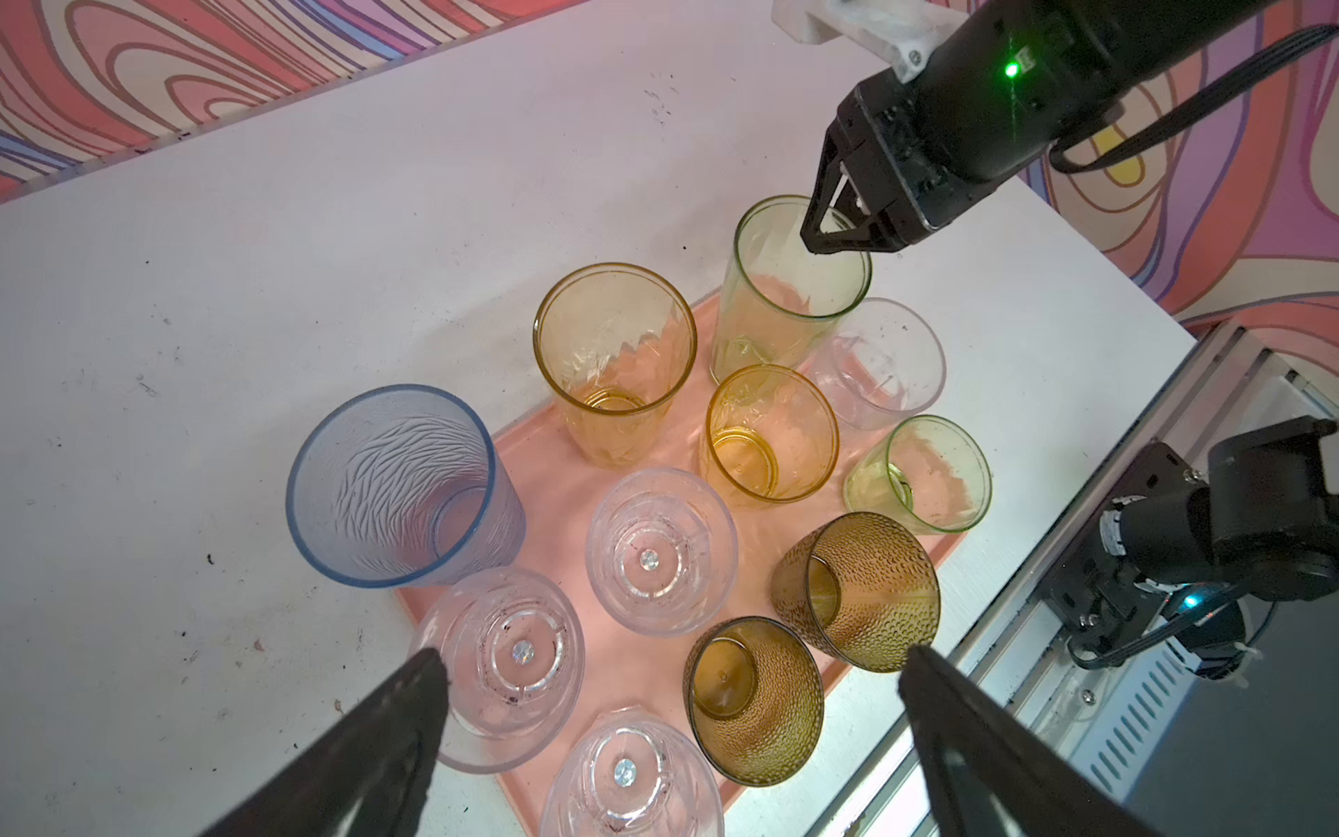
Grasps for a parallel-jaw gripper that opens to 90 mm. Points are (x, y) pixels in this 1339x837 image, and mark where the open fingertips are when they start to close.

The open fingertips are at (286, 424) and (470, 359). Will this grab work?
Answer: No

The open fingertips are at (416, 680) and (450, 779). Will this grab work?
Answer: No

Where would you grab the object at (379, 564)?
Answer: [[335, 601], [529, 504]]

